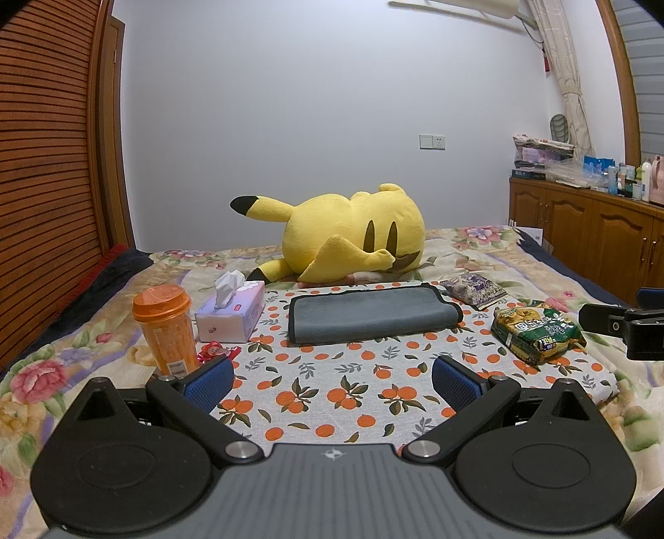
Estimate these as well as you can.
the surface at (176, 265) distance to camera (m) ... 0.919
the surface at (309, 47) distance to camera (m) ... 1.449
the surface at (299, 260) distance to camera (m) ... 0.795
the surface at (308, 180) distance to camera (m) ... 1.762
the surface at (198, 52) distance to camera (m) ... 1.376
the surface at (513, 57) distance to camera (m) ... 1.465
